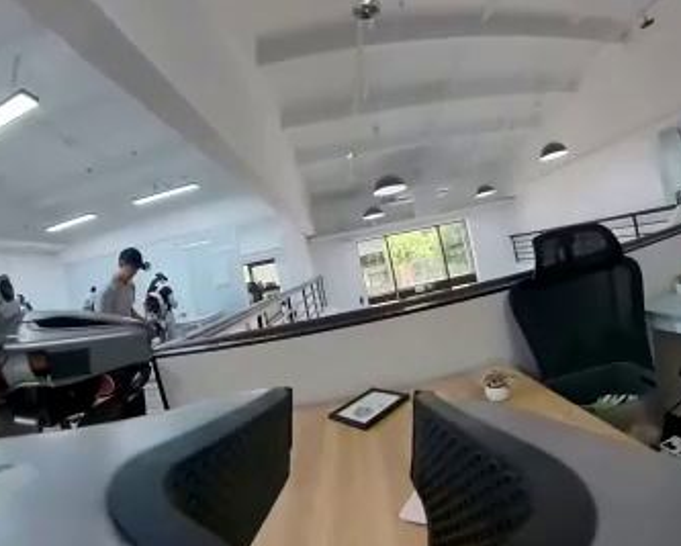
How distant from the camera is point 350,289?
6.862 meters

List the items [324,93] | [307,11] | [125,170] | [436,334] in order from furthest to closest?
[125,170] → [324,93] → [307,11] → [436,334]

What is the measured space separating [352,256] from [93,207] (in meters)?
5.603

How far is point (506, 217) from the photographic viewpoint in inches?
259.62

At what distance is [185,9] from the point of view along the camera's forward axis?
4.481ft

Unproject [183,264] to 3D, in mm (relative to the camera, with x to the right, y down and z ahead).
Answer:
(-3020, -129, 5614)

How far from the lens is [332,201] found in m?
6.937

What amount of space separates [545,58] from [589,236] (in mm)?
5067

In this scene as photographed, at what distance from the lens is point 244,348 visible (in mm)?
1063

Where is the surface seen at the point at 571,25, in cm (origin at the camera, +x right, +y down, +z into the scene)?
(328.3, -345.9, 297.2)

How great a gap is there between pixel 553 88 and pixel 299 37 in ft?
15.485

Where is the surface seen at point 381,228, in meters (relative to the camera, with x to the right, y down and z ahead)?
(0.911, -1.002, 6.820)

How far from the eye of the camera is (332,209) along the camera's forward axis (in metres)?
6.963

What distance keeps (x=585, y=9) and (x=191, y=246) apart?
750.1 centimetres

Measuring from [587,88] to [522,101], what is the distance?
128.9 cm

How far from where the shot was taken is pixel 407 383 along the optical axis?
1.045 metres

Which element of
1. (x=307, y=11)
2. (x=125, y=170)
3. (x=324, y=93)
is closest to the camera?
(x=307, y=11)

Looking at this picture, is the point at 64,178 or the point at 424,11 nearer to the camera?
the point at 424,11

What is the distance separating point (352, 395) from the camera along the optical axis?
1.049 metres

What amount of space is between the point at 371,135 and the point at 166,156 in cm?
389.8

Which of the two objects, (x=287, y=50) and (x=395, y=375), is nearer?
(x=395, y=375)

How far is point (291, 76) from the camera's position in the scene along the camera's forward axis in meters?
3.647

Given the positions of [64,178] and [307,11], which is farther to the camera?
[64,178]
